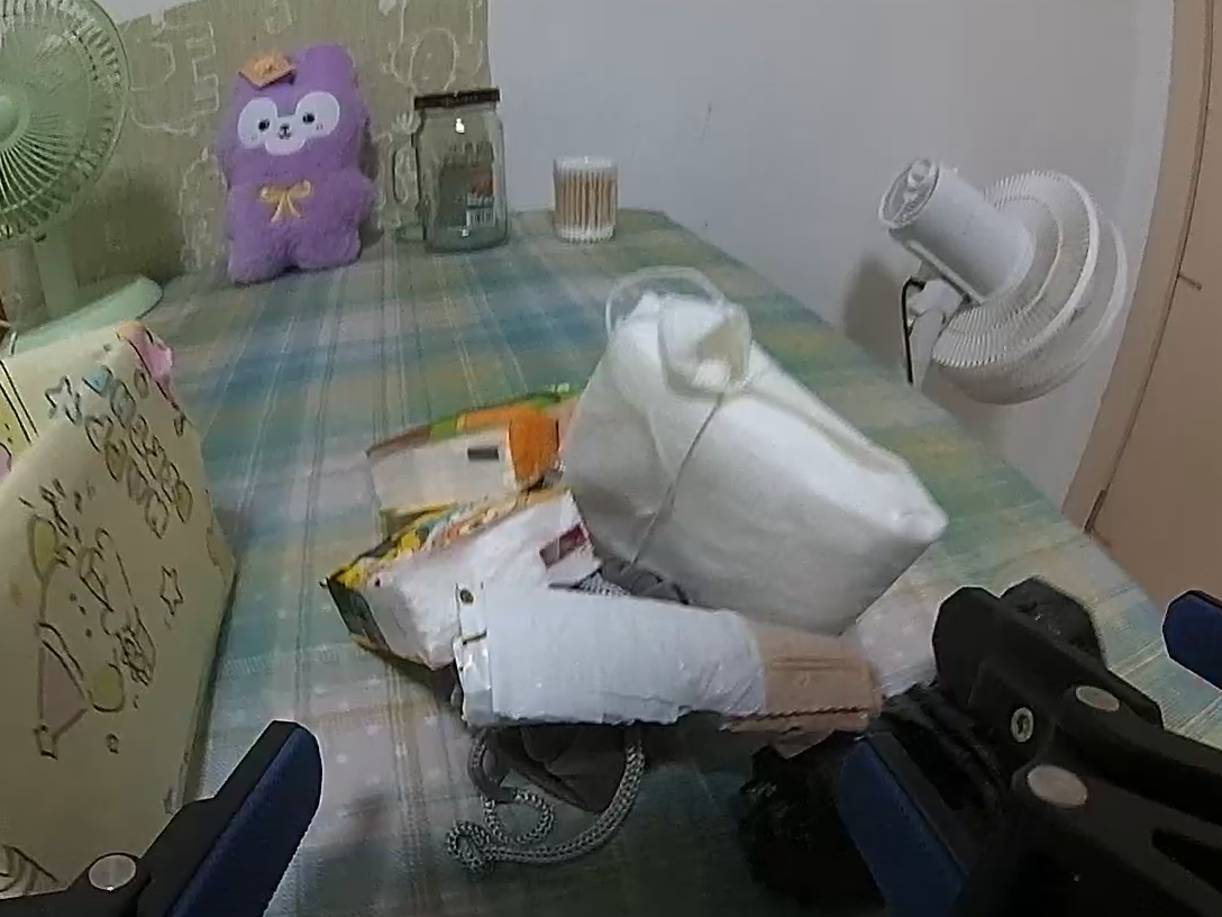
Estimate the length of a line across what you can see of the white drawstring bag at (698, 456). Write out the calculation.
Physical size: about 8.5 cm
Edge pixels: (600, 363), (862, 611)
Size in the image = sqrt((862 - 600)^2 + (611 - 363)^2) = 361 px
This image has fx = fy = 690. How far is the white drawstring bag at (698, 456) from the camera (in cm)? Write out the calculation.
Depth = focal length * physical size / size in the image = 690 * 8.5 / 361 = 16.2 cm
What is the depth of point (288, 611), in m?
0.212
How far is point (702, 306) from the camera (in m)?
0.147
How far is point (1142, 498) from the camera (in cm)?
91.0
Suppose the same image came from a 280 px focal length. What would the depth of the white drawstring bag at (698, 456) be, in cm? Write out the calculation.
Depth = focal length * physical size / size in the image = 280 * 8.5 / 361 = 6.6 cm
